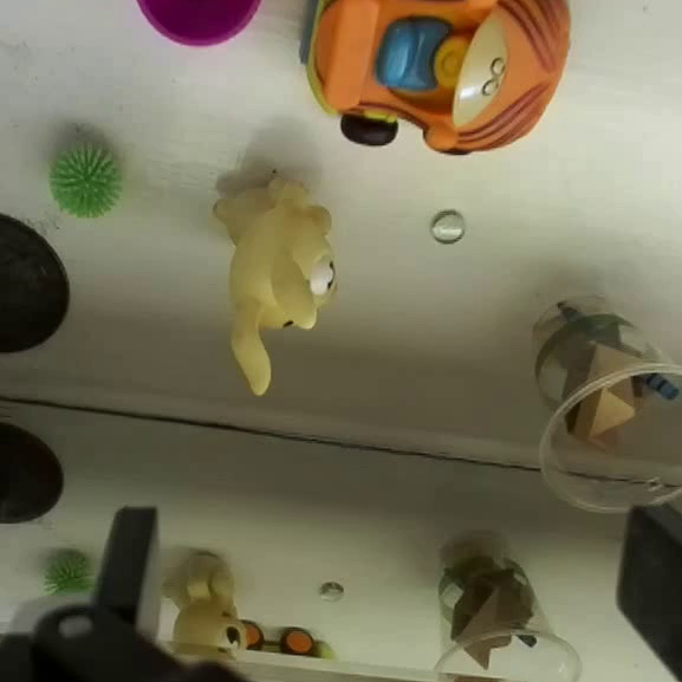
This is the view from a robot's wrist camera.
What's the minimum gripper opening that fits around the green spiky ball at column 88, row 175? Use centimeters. Close to 3.7 centimeters.
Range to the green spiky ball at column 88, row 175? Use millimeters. 456 millimeters or so.
